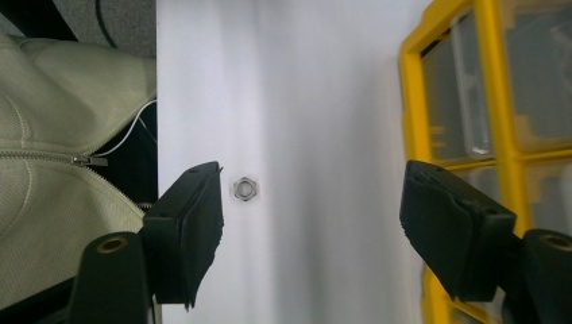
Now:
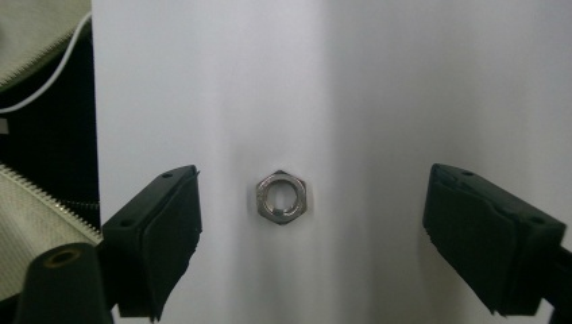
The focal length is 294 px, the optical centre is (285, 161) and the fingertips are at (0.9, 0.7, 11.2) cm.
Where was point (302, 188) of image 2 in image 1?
[254, 185]
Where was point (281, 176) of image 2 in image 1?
[245, 179]
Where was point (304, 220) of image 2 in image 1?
[255, 200]
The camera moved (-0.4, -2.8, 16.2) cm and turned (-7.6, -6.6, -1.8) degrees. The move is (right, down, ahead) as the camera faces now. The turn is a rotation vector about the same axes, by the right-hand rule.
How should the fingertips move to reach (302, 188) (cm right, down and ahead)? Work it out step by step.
In image 1: (254, 185)
Lens distortion: small
Without the rotation = (254, 185) rotated by (7.6, 6.6, 1.8) degrees = (288, 145)
Shift in y = 145 - 188 = -43 px
Pixels from centre = 145 - 161 = -16 px
Depth = (focal length · move down - pixels from centre · move ahead) / shift = (294 · (-2.8) - (-16) · 16.2) / (-43) = (-823.2 - (-259.2)) / (-43) = -564 / (-43) = 13.1 cm
Right of the camera = (x - centre x) · depth / focal length = (302 - 285) · 13.1 / 294 = 0.8 cm
Down from the camera = (y - centre y) · depth / focal length = (188 - 161) · 13.1 / 294 = 1.2 cm
From the fingertips = (right, down, depth) - fingertips = (0.8, 1.2, 13.1) - (0.9, 0.7, 11.2) = (-0.1, 0.5, 1.9) cm
Would closing now pinch that exact spot? no
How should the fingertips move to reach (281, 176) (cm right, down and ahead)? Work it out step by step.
In image 1: (245, 179)
Lens distortion: small
Without the rotation = (245, 179) rotated by (7.6, 6.6, 1.8) degrees = (279, 139)
Shift in y = 139 - 176 = -37 px
Pixels from centre = 139 - 161 = -22 px
Depth = (focal length · move down - pixels from centre · move ahead) / shift = (294 · (-2.8) - (-22) · 16.2) / (-37) = (-823.2 - (-356.4)) / (-37) = -466.8 / (-37) = 12.6 cm
Right of the camera = (x - centre x) · depth / focal length = (281 - 285) · 12.6 / 294 = -0.2 cm
Down from the camera = (y - centre y) · depth / focal length = (176 - 161) · 12.6 / 294 = 0.6 cm
From the fingertips = (right, down, depth) - fingertips = (-0.2, 0.6, 12.6) - (0.9, 0.7, 11.2) = (-1.1, -0.1, 1.4) cm
Would closing now pinch that exact spot? maybe
